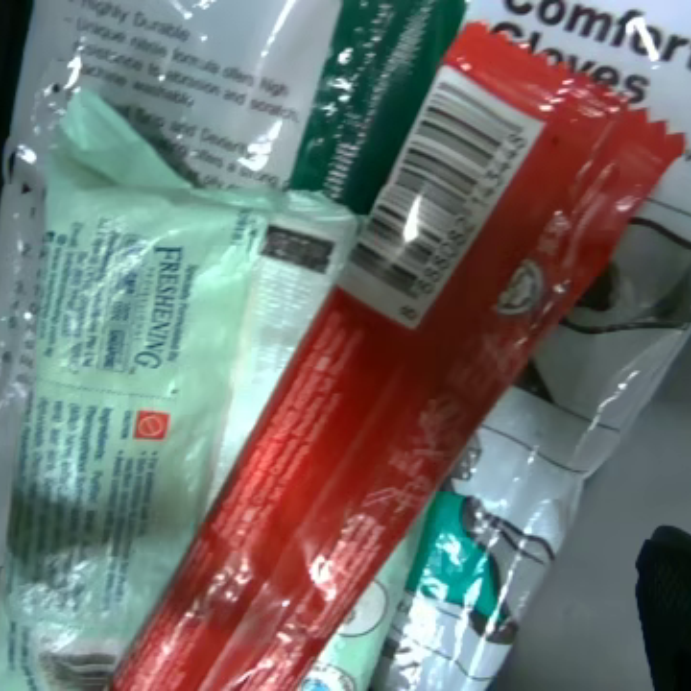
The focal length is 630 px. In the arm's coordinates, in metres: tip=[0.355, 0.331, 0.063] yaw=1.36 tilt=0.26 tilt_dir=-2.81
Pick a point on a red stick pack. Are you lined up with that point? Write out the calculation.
Red stick pack: at (532, 162)
Where the gripper would land: (307, 567)
Gap right in the picture ≈ 0.029 m
Gap up in the picture ≈ 0.060 m
Picture right, in the arm's axes = (cos(yaw), sin(yaw)) = (cos(1.36), sin(1.36)) = (0.209, 0.978)
Picture up, in the arm's axes = (-sin(yaw), cos(yaw)) = (-0.978, 0.209)
Move = gap right × picture right + gap up × picture up = 0.029 × (0.209, 0.978) + 0.060 × (-0.978, 0.209) = (-0.053, 0.041) m
Target = tip + move = (0.355, 0.331) + (-0.053, 0.041) = (0.302, 0.372) m
Distance to move = √((-0.053)² + 0.041²) = 0.067 m
Lined up (within 0.02 m)? 0.067 ≥ 0.02, so no
